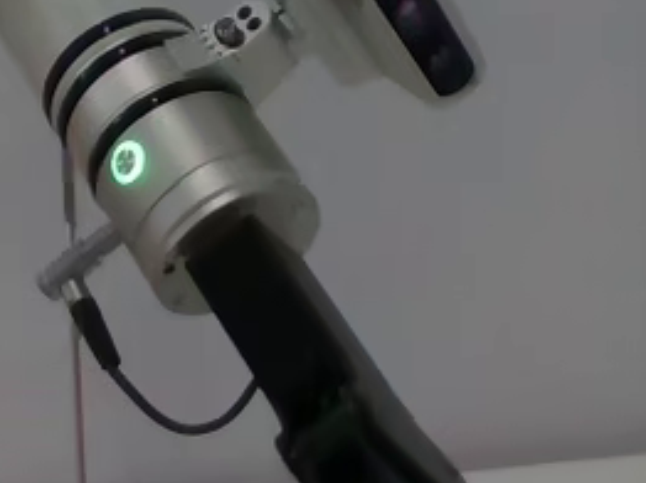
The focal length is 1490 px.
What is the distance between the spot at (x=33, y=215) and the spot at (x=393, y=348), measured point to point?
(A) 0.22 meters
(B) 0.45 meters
A

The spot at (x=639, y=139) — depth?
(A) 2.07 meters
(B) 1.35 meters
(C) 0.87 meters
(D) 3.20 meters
C

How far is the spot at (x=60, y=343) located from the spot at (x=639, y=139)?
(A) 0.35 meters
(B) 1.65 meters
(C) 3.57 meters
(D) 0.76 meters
A

